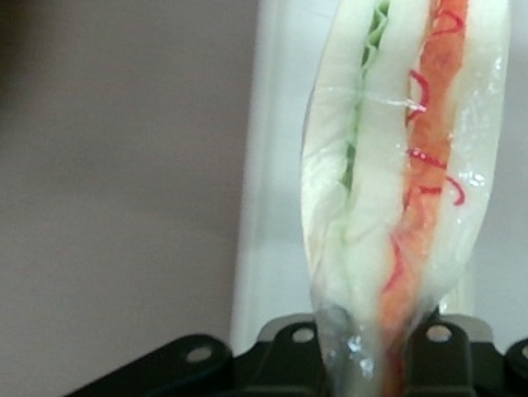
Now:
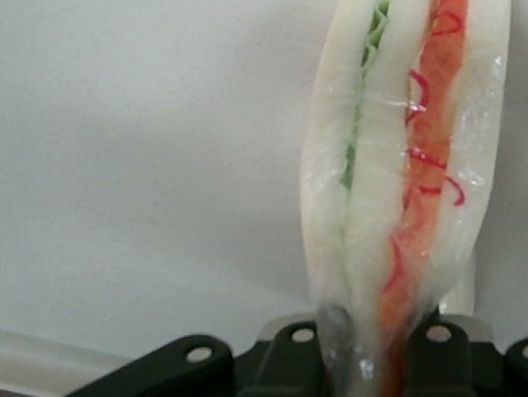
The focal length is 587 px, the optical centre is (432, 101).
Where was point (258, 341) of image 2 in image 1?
on the gripper
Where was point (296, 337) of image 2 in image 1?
on the gripper
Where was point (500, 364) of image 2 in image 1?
on the gripper
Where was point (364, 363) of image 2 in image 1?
moved
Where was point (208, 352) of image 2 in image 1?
on the gripper
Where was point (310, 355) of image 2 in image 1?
on the gripper
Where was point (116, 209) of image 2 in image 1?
hidden
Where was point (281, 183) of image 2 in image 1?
out of view
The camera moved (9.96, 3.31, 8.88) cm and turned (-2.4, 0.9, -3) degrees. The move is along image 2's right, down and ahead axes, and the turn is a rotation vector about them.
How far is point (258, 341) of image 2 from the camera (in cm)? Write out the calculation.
Match in image 1: it moves with the camera, so can't triangulate
Depth: about 12.2 cm
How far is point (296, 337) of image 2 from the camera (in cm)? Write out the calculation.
Match in image 1: it moves with the camera, so can't triangulate
Depth: about 11.6 cm
